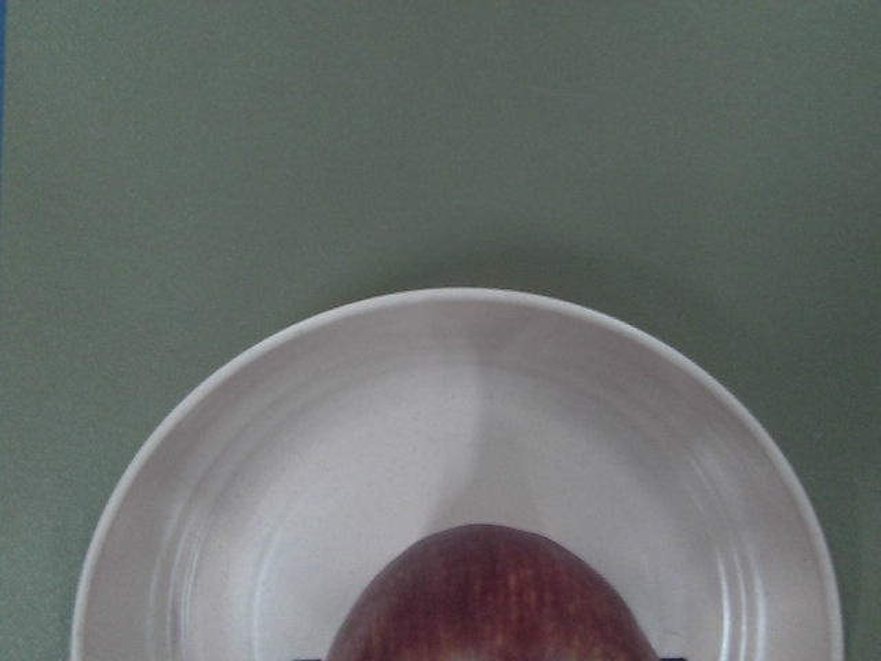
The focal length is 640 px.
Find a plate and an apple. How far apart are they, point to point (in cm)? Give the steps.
Plate: pixel (468, 413), depth ≈ 18.5 cm
Apple: pixel (489, 599), depth ≈ 13.8 cm
Gap across the image ≈ 3.4 cm
Depth gap = 18.5 − 13.8 = 4.7 cm
Distance = √(gap across the image² + depth gap²) = √(3.4² + 4.7²) = 5.8 cm
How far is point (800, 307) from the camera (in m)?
0.191
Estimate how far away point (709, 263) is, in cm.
19.0
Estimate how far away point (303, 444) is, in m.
0.183
